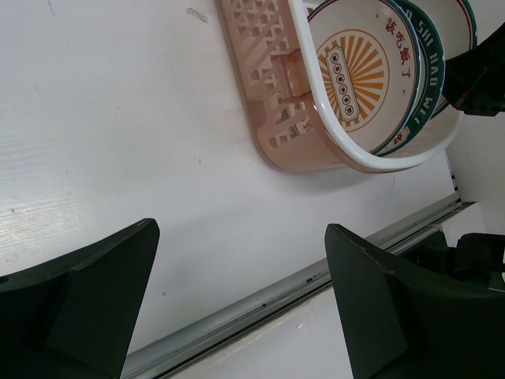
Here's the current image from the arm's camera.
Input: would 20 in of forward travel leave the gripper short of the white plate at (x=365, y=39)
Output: no
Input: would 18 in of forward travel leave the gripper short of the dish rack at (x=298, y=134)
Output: no
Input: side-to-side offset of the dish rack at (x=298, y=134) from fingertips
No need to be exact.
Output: right by 6 cm
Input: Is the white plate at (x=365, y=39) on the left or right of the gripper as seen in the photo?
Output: right
